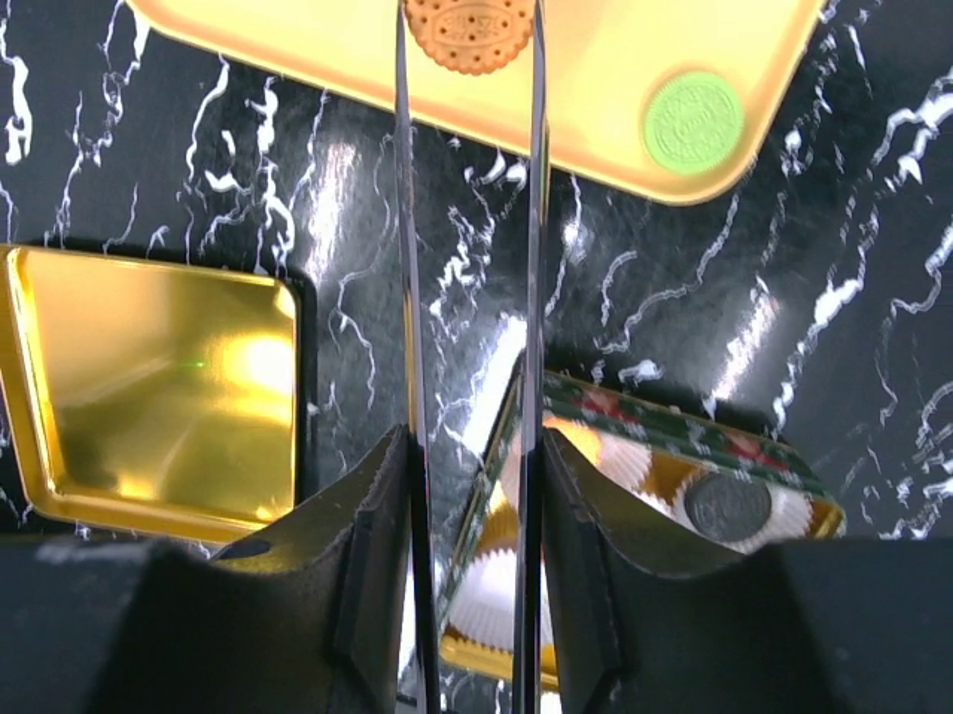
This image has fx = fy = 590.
gap fingertips the orange cookie at (468, 36) ... 13.7 cm.
the tray at (617, 51) camera distance ... 26.4 cm.
the tray at (617, 51) horizontal side vs hand ... Right.
